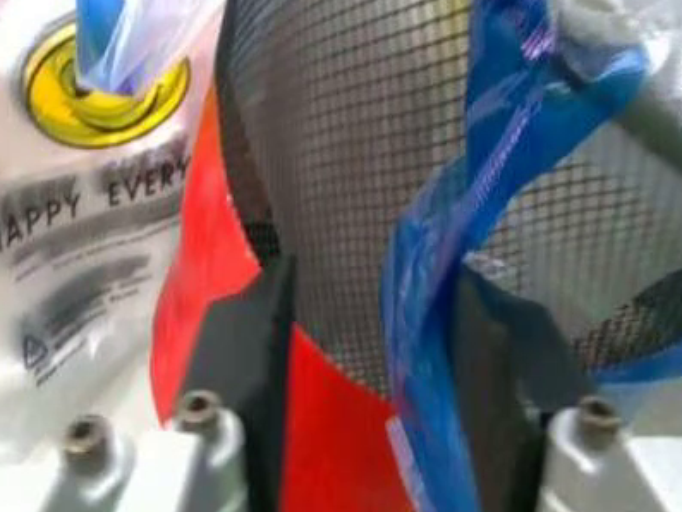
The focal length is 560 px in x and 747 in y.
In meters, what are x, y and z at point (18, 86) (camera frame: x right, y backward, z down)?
(-0.203, -0.349, -0.080)

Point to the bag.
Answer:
(450, 347)

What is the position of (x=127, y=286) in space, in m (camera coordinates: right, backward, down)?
(-0.162, -0.420, 0.017)

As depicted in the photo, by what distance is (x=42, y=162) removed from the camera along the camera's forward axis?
0.365 m

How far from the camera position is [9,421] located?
356mm

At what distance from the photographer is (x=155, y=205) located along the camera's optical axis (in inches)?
16.06

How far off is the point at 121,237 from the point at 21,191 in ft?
0.228

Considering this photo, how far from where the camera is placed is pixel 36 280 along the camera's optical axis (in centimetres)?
37.7

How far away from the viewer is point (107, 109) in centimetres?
37.8

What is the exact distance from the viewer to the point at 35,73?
35.4cm

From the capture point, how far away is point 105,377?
1.401 ft

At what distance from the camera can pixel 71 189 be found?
378 mm
